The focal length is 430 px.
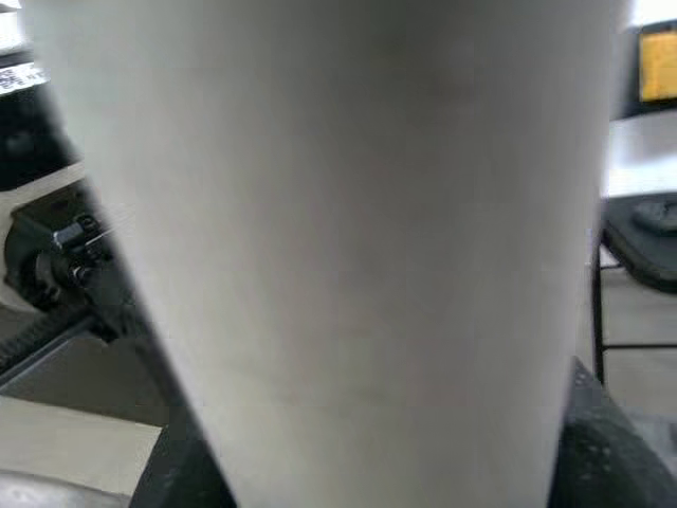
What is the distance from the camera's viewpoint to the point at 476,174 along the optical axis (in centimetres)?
4.2

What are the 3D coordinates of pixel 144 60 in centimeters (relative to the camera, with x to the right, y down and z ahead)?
(-1.8, -1.8, 3.9)

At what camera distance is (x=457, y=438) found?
5.8 centimetres

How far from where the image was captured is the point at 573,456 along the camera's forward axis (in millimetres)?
63

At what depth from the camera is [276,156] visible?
1.64 inches

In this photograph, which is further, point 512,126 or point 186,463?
point 186,463

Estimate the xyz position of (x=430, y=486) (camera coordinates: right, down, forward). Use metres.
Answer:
(0.014, 0.034, 0.062)

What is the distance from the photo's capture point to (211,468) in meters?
0.067

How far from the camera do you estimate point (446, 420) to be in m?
0.056

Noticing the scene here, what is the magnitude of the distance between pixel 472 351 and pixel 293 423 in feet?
0.086

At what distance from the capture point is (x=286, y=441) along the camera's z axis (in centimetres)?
6.1

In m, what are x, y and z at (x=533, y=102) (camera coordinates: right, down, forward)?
(0.019, -0.015, 0.040)

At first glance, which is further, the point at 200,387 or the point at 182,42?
the point at 200,387

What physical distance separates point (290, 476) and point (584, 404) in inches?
1.85

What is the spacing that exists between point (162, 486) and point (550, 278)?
6.1 centimetres

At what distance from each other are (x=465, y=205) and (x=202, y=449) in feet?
0.186

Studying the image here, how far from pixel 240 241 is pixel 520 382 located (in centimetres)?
4.1

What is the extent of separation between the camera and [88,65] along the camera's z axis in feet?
0.135

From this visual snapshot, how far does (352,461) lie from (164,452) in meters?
0.030

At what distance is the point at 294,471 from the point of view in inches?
2.49
